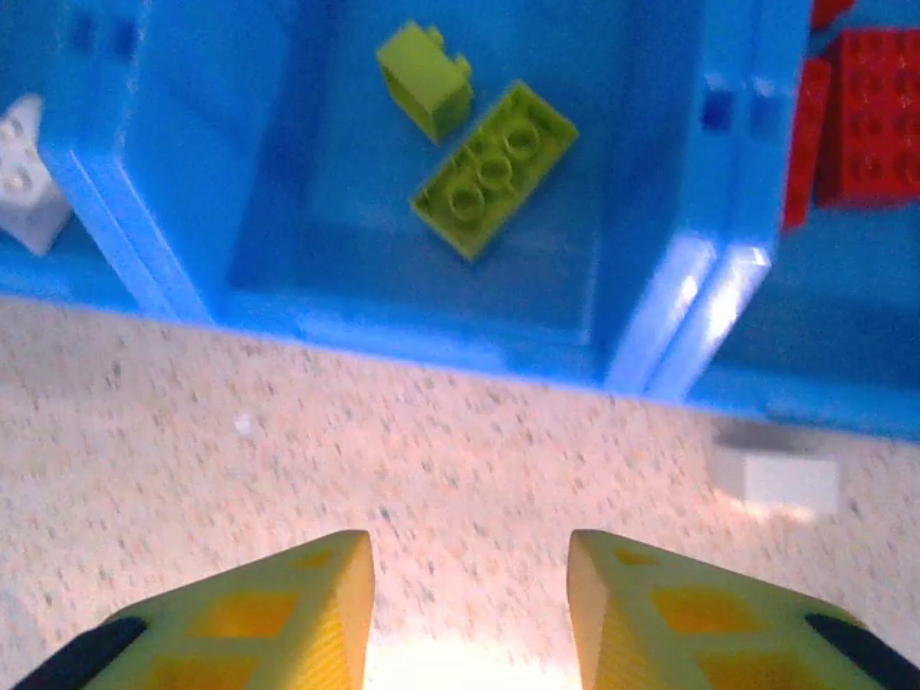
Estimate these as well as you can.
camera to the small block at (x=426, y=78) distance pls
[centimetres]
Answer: 21.1
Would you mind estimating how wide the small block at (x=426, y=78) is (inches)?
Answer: 1.7
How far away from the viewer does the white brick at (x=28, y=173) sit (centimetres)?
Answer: 23.2
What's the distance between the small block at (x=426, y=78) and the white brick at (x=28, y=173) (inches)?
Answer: 6.7
